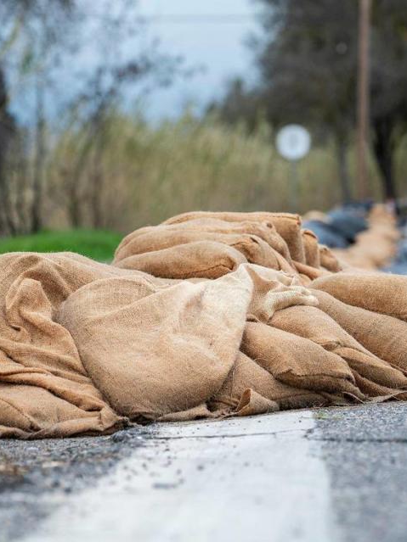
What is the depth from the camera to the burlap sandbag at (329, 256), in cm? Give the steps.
Opposite edges: (320, 244), (337, 272)
Real size parallel to the image plane ≈ 19.0 cm
Size in the image = sqrt((337 - 320)^2 + (272 - 244)^2) = 33 px
Focal length ≈ 1170 px
Depth = focal length * real size / size in the image = 1170 * 19.0 / 33 = 673.6 cm
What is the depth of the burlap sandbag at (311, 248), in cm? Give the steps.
Opposite edges: (308, 229), (314, 267)
Real size parallel to the image plane ≈ 21.8 cm
Size in the image = sqrt((314 - 308)^2 + (267 - 229)^2) = 38 px
Depth = focal length * real size / size in the image = 1170 * 21.8 / 38 = 671.2 cm
